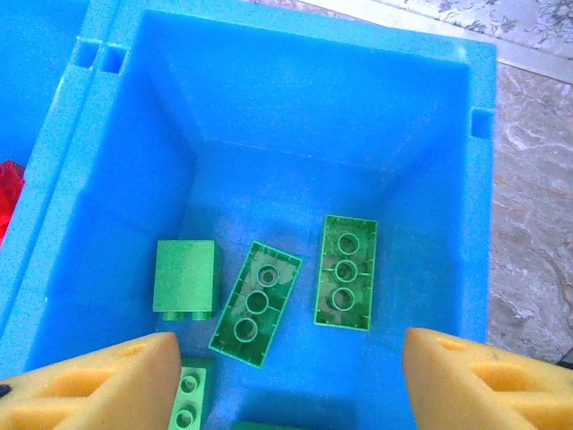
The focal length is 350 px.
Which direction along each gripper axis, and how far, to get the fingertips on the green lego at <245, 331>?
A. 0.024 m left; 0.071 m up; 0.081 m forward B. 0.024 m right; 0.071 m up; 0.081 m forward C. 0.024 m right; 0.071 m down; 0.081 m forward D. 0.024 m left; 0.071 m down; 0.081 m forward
D
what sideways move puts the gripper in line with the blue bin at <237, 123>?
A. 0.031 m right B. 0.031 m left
B
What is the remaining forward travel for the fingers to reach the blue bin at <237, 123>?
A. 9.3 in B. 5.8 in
B
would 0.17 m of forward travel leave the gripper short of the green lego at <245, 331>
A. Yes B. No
B
